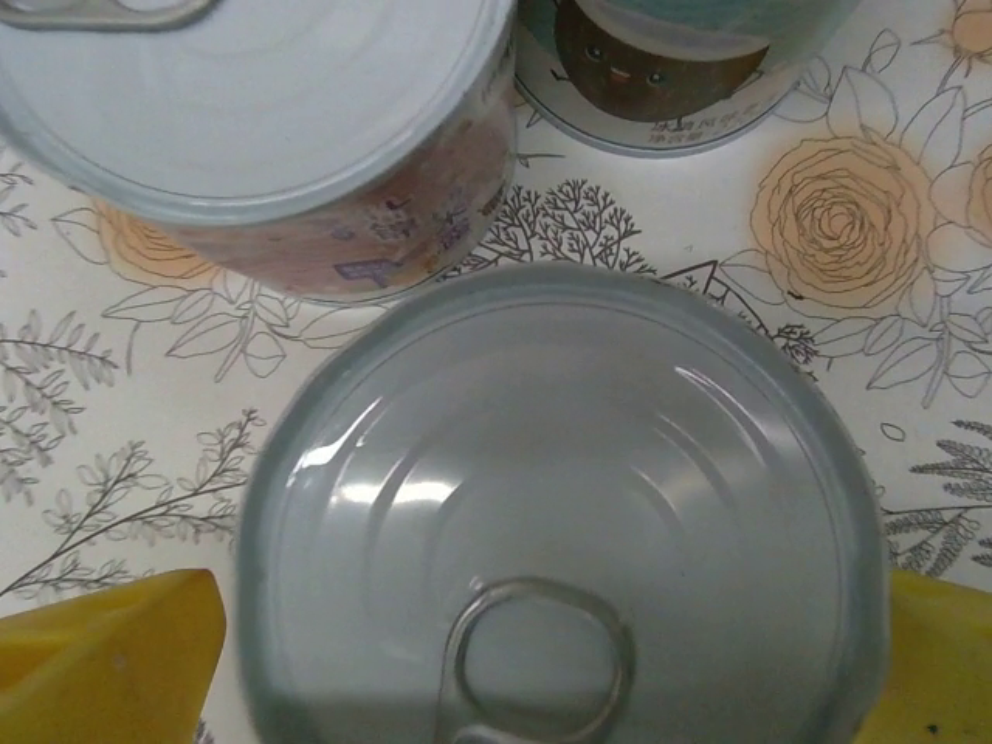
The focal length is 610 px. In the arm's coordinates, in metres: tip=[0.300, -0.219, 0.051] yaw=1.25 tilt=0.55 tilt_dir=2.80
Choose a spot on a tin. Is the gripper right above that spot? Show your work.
Tin: at (653, 78)
Going straight down, the gripper lands at: (509, 550)
Gap right in the image ≈ 0.026 m
Gap up in the image ≈ 0.086 m
Image right, in the arm's axes = (cos(yaw), sin(yaw)) = (cos(1.25), sin(1.25)) = (0.315, 0.949)
Image up, in the arm's axes = (-sin(yaw), cos(yaw)) = (-0.949, 0.315)
Move = gap right × image right + gap up × image up = 0.026 × (0.315, 0.949) + 0.086 × (-0.949, 0.315) = (-0.073, 0.052) m
Goal = tip + move = (0.300, -0.219) + (-0.073, 0.052) = (0.227, -0.167) m
Length of the move = √((-0.073)² + 0.052²) = 0.090 m
Lined up (within 0.02 m)? 0.090 ≥ 0.02, so no
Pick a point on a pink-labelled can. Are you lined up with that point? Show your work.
Pink-labelled can: at (318, 143)
Going straight down, the gripper lands at: (509, 550)
Gap right in the image ≈ -0.023 m
Gap up in the image ≈ 0.061 m
Image right, in the arm's axes = (cos(yaw), sin(yaw)) = (cos(1.25), sin(1.25)) = (0.315, 0.949)
Image up, in the arm's axes = (-sin(yaw), cos(yaw)) = (-0.949, 0.315)
Move = gap right × image right + gap up × image up = -0.023 × (0.315, 0.949) + 0.061 × (-0.949, 0.315) = (-0.065, -0.003) m
Goal = tip + move = (0.300, -0.219) + (-0.065, -0.003) = (0.235, -0.222) m
Length of the move = √((-0.065)² + (-0.003)²) = 0.065 m
Lined up (within 0.02 m)? 0.065 ≥ 0.02, so no
